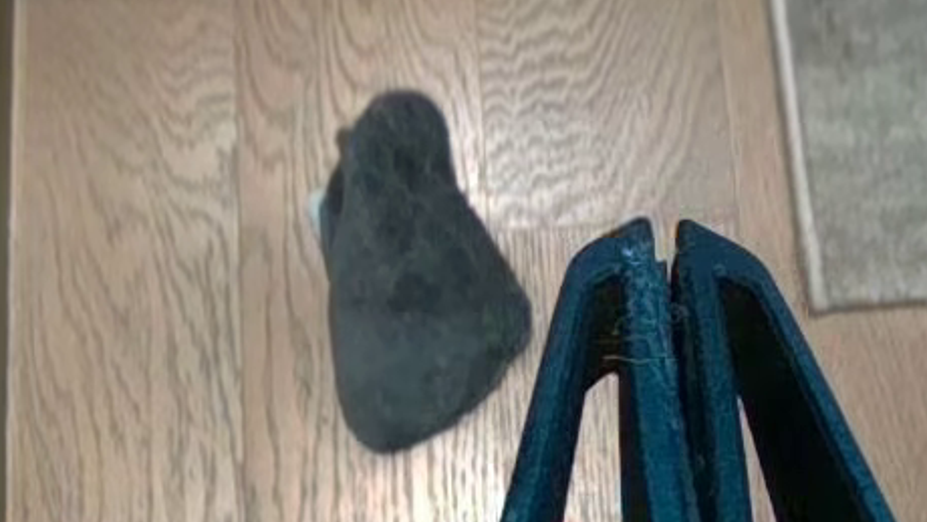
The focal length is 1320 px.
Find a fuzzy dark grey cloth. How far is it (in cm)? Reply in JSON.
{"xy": [430, 315], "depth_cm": 62.1}
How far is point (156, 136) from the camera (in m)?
0.670
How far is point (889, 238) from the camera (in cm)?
66.2
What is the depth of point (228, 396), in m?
0.647
